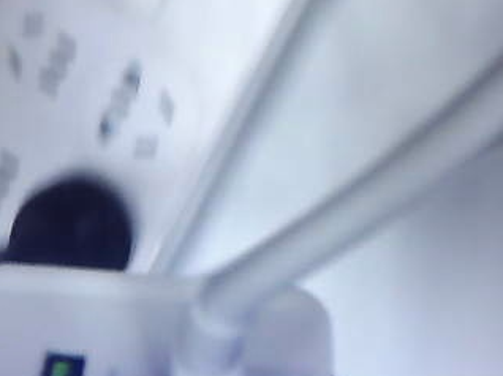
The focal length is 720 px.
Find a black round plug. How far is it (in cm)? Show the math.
Position in the image: (75, 223)
Edges: (15, 219), (131, 225)
Apparent span = sqrt((131 - 15)^2 + (225 - 219)^2) = 116 px
Actual span: about 3.5 cm
Depth = focal length * actual span / apparent span = 720 * 3.5 / 116 = 21.7 cm
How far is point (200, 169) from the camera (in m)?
0.223
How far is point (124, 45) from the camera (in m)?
0.231
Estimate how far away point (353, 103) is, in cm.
23.2
